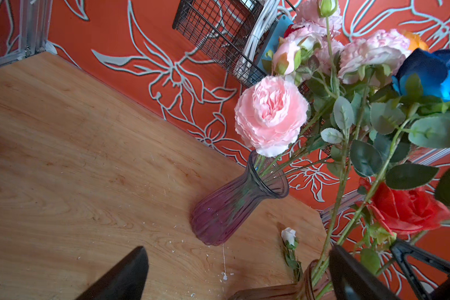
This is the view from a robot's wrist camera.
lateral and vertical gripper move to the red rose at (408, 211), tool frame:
Right: 0.170 metres and down: 0.045 metres
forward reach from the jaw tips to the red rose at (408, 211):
0.073 metres
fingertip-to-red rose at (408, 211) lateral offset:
Right: 0.170 metres
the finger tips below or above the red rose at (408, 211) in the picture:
Below
